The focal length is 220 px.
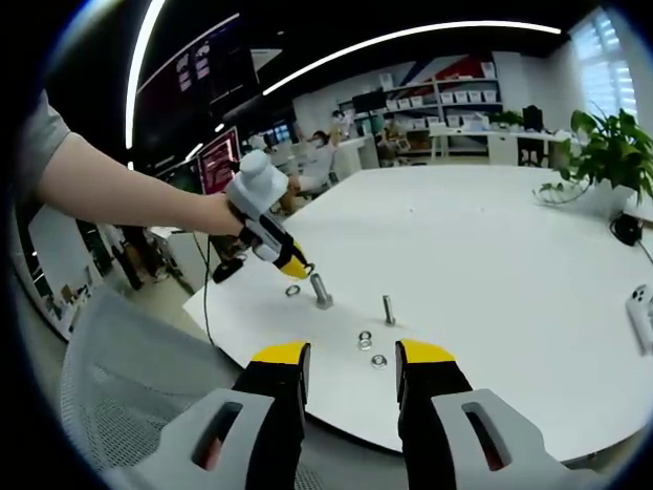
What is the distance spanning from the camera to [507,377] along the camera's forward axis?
16.8cm

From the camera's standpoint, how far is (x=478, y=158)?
10.944 feet

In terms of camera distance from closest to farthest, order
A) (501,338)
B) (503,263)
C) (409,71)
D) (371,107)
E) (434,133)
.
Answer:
(501,338) < (503,263) < (434,133) < (371,107) < (409,71)

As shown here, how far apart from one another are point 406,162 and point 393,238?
3975 millimetres

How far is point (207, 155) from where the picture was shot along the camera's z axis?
2.760 ft

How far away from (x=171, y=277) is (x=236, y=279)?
3297 mm

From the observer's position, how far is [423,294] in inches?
13.76

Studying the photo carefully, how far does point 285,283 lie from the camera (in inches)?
20.01

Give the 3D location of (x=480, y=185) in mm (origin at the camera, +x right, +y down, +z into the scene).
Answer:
(578, -229, 671)

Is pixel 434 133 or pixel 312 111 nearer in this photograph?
pixel 434 133

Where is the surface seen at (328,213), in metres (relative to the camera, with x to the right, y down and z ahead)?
(0.008, -0.117, 0.821)

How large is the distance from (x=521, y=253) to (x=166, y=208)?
2.059 feet

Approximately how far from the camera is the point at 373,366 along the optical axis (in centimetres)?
26.7

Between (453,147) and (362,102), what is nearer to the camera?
(362,102)

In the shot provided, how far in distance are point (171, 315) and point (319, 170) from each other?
2554 mm

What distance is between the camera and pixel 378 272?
44.3 centimetres

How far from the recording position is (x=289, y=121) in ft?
17.484

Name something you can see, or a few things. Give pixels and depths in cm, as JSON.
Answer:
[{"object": "stud", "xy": [322, 291], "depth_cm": 38.8}, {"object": "worktop", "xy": [495, 256], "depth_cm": 35.5}]
